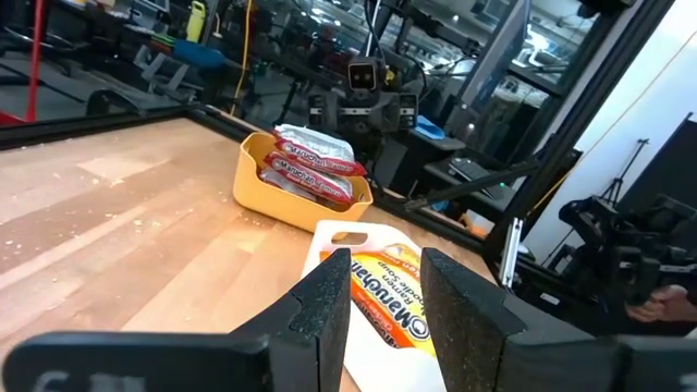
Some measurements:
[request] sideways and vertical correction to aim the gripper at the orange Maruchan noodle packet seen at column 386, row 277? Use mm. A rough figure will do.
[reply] 22 to the right and 129 down
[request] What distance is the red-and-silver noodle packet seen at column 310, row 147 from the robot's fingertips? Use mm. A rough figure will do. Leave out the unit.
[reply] 407
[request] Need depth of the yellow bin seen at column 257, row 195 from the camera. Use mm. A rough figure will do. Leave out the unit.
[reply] 490
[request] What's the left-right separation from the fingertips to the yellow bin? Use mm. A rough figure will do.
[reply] 142 to the left
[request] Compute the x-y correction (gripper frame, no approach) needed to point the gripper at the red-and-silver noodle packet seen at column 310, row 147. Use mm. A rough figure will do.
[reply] 69 to the left and 46 down
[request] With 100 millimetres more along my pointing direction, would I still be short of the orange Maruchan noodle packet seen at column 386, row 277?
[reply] yes
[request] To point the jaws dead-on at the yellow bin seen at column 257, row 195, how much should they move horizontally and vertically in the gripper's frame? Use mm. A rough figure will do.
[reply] 142 to the left and 106 down
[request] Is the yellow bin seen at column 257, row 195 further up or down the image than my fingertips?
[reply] up
